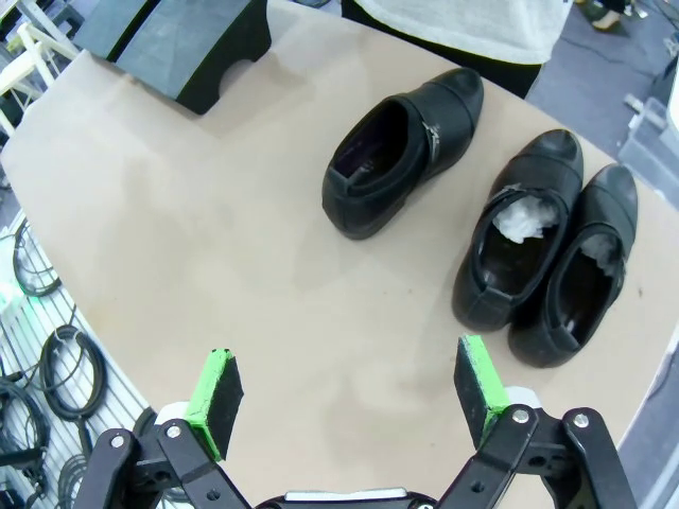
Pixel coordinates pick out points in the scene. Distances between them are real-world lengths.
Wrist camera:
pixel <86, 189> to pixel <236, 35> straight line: 13.0 inches
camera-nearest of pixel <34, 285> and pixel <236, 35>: pixel <236, 35>
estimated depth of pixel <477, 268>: 11.9 inches
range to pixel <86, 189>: 20.1 inches
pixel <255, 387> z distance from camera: 15.3 inches
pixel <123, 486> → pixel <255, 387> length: 12.9 inches
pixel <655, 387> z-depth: 42.0 inches
